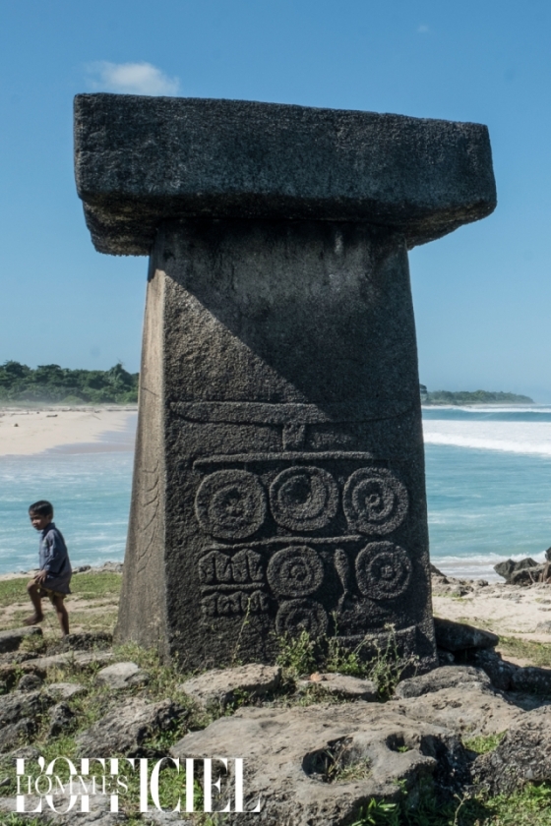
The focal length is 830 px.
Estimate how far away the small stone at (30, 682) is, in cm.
350.4
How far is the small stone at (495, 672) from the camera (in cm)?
398.8
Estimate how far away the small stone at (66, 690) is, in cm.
331.1
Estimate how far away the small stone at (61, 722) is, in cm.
298.0
